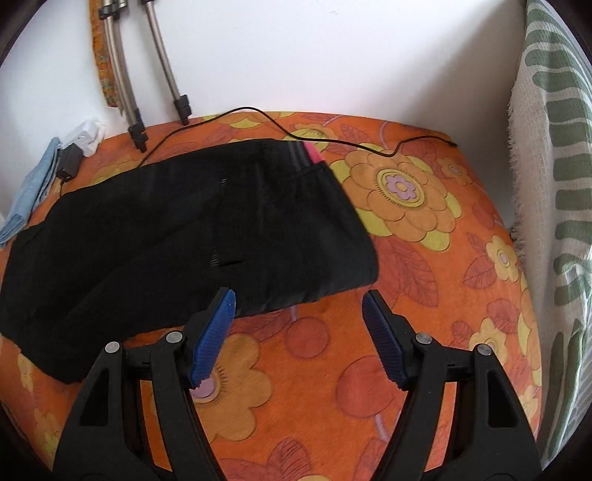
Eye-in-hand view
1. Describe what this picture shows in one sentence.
Two black gripper fingers with blue pads reach over a folded black garment lying on an orange floral cloth, with a black cable, tripod legs and a green-and-white striped fabric around it.
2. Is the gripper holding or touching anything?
No, it looks empty.
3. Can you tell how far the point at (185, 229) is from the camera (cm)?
Somewhere near 17.7 centimetres.
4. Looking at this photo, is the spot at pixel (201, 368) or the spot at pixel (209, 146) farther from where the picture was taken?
The spot at pixel (209, 146) is farther.
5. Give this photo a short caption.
Black garment on an orange floral cloth
